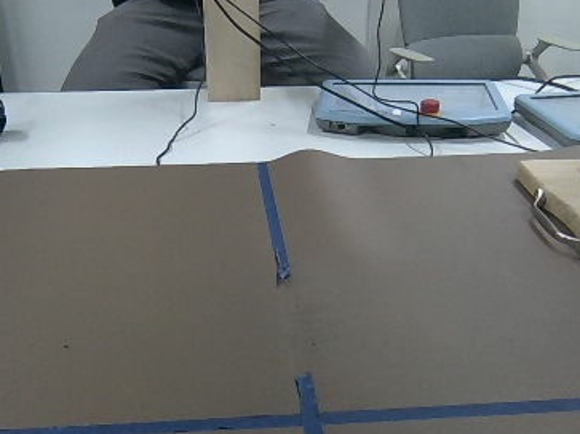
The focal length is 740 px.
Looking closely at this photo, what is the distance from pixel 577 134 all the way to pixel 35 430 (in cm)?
91.4

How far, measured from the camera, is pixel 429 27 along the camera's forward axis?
2.410m

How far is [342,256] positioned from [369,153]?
1.773 feet

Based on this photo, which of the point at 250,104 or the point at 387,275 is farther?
the point at 250,104

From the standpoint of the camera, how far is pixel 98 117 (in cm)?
125.6

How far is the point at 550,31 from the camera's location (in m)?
2.720

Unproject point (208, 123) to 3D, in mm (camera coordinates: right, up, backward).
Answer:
(-133, 151, -1219)

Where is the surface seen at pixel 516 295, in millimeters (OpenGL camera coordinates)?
(156, -55, -515)

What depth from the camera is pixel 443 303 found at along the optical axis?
1.660 ft

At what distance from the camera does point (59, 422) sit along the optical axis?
1.281 feet

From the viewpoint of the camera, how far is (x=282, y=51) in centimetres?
156.2

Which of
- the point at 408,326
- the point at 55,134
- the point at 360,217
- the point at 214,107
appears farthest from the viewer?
the point at 214,107

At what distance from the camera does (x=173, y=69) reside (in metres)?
1.574

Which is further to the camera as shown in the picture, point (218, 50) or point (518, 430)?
point (218, 50)

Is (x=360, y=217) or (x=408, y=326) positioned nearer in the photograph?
(x=408, y=326)

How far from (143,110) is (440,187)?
725 mm

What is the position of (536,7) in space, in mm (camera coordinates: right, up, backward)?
(854, 727, -2679)

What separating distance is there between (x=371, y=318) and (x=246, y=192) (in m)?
0.236

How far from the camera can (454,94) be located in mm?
1253

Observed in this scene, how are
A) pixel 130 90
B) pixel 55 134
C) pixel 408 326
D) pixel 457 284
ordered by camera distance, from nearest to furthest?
pixel 408 326
pixel 457 284
pixel 55 134
pixel 130 90

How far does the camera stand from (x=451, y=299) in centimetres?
51.1

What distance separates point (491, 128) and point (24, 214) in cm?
74.4

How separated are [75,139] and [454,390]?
874mm
